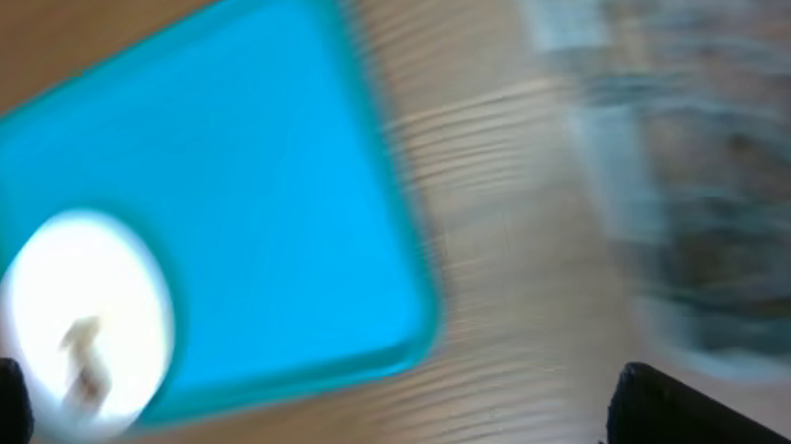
How far laterally do the gripper fingers have to travel to be aligned with the teal tray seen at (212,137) in inches? Answer in a sentence. Centering the tool tip on the teal tray calls for a sideways translation of 3.4 in to the left.
What's the forward offset of the teal tray from the fingertips along the tool axis in inches? Answer in a sentence. Counting only the direction the gripper points, the teal tray is ahead of the jaw tips by 15.3 in.
